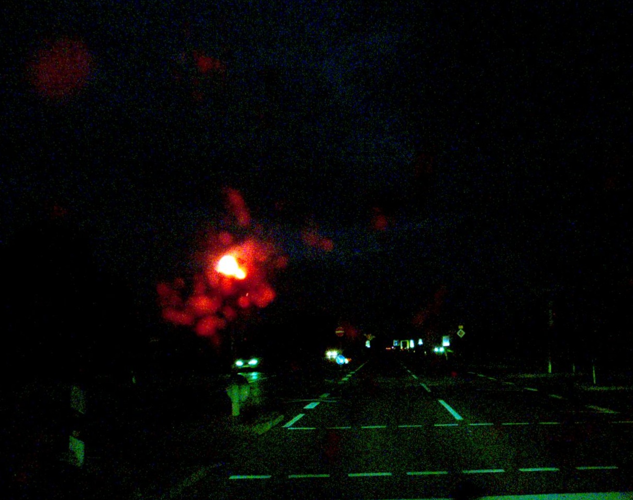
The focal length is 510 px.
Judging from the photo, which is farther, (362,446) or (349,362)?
(349,362)

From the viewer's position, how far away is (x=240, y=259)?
36.7 ft

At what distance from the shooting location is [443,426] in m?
8.98

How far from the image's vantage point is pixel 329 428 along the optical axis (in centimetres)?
928

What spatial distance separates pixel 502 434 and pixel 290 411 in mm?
5804

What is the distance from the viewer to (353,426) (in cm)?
943

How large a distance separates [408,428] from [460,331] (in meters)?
37.0

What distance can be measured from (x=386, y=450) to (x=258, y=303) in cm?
494

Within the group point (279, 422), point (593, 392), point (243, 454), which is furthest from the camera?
point (593, 392)

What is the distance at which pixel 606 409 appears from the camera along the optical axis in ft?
35.7

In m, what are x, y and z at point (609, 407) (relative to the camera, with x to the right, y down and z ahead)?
(7.05, 3.65, 11.16)

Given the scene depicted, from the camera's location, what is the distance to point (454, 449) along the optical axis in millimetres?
6937

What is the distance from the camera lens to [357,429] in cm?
910

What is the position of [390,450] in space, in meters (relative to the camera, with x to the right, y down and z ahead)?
(1.05, 2.85, 7.01)

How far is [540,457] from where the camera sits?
20.2 ft

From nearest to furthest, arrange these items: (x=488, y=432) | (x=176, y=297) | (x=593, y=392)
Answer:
(x=488, y=432)
(x=593, y=392)
(x=176, y=297)

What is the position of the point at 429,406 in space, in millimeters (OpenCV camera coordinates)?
(2841, 3878, 12312)

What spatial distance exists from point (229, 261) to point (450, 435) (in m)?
5.72

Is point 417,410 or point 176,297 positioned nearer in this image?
point 417,410

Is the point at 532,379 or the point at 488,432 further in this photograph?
the point at 532,379

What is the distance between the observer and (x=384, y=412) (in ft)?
37.5

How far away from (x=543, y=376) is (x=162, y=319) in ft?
84.3

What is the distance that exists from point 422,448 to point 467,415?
12.2ft
